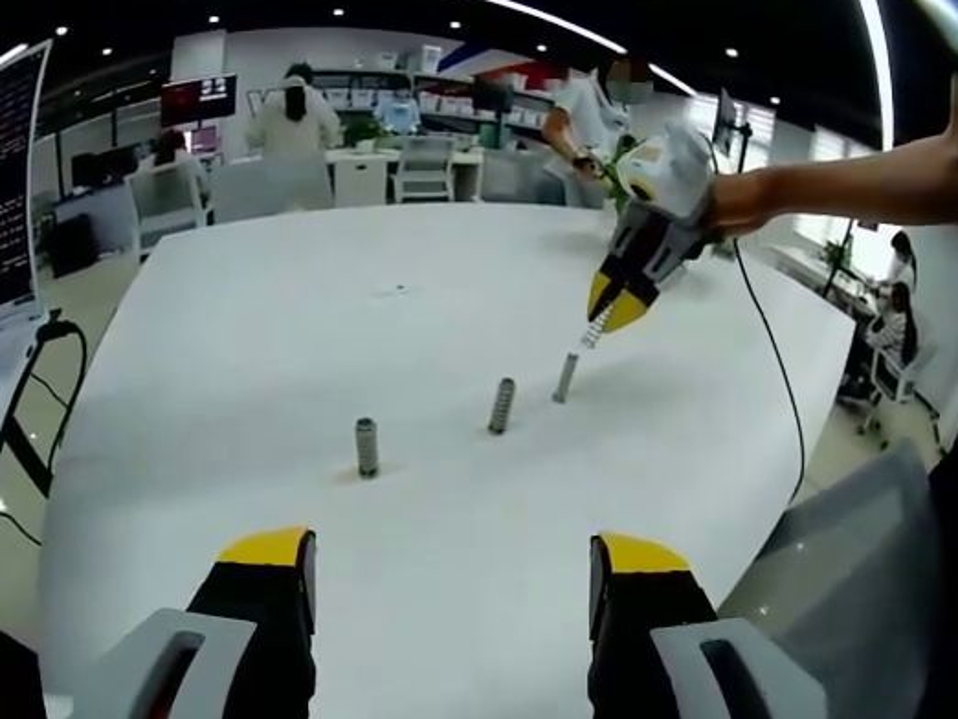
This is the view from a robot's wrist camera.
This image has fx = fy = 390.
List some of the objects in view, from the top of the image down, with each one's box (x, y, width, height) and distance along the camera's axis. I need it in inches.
1. computer monitor: [160, 75, 77, 53], 78.5 in
2. computer monitor: [712, 90, 26, 66], 58.3 in
3. green plant: [343, 114, 44, 35], 121.5 in
4. computer monitor: [189, 127, 29, 27], 89.7 in
5. white office chair: [393, 136, 62, 68], 113.8 in
6. white cabinet: [334, 156, 55, 51], 107.0 in
7. white office chair: [127, 163, 79, 97], 67.8 in

